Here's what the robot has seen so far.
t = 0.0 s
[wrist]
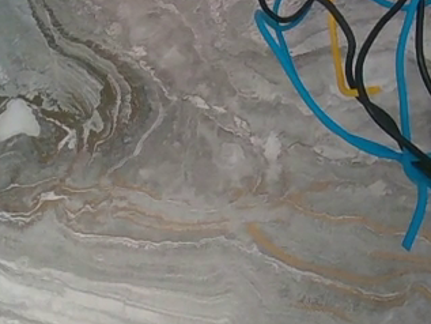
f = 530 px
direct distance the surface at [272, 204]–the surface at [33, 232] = 0.09 m
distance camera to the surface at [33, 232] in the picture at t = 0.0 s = 0.20 m
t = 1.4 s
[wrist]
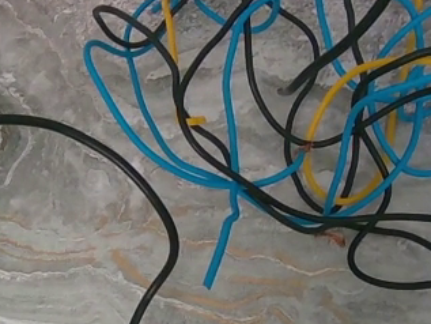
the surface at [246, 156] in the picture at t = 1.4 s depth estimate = 0.17 m
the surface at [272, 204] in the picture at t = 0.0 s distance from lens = 0.18 m
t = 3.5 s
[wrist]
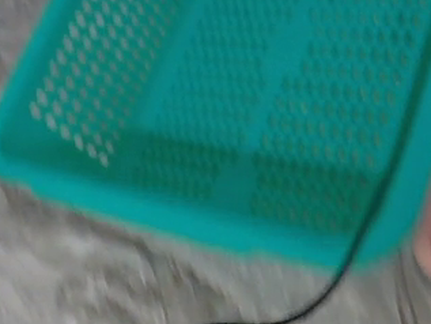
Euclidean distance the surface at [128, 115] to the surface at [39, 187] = 0.13 m
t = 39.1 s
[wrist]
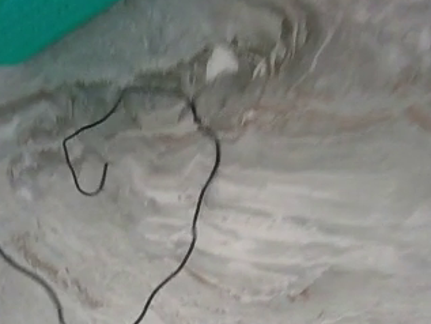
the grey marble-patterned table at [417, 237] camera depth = 0.21 m
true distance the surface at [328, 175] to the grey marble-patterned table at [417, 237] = 0.05 m
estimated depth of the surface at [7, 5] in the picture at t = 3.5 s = 0.57 m
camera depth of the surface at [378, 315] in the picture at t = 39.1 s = 0.21 m
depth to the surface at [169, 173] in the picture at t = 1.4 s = 0.17 m
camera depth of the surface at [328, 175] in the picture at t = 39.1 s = 0.24 m
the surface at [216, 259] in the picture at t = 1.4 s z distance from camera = 0.16 m
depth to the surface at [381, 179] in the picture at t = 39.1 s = 0.22 m
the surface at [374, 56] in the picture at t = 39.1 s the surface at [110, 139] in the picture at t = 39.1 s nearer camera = the surface at [374, 56] in the picture at t = 39.1 s
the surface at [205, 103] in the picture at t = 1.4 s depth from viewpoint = 0.18 m
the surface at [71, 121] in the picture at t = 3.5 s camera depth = 0.38 m
